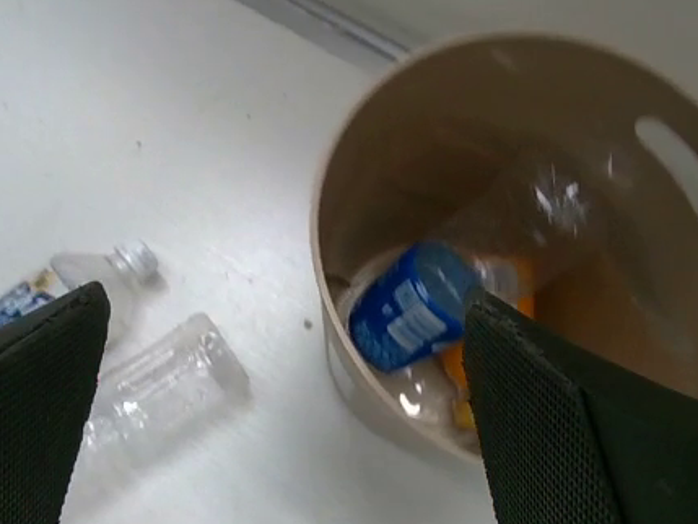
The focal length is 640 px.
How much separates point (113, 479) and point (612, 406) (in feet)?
1.421

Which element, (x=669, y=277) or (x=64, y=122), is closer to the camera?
(x=669, y=277)

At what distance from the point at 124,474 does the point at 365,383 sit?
0.281 metres

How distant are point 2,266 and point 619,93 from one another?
1.462 feet

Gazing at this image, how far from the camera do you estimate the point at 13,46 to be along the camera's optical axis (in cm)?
54.4

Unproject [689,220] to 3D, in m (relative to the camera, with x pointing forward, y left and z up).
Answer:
(0.310, -0.161, 0.020)

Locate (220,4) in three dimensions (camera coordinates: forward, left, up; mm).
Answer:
(574, 120, 240)

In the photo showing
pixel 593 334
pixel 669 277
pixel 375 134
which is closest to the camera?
pixel 375 134

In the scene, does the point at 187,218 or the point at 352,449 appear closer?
the point at 352,449

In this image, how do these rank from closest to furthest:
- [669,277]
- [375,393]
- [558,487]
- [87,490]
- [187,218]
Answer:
[558,487], [375,393], [669,277], [87,490], [187,218]

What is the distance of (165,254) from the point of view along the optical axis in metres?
0.496

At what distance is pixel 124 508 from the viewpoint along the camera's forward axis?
0.439 metres

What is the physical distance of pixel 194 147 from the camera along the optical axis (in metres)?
0.527

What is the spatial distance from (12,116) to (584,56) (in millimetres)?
461

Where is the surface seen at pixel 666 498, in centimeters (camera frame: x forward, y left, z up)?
(6.7, -3.2, -2.4)

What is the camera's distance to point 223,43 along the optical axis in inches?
22.09

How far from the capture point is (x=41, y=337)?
111 mm

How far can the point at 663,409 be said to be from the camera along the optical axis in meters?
0.083

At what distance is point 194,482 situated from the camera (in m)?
0.447

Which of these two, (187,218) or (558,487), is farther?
(187,218)

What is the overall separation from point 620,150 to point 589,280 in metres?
0.090

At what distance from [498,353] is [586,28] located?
40.7 centimetres

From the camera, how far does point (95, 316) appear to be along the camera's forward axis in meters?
0.139
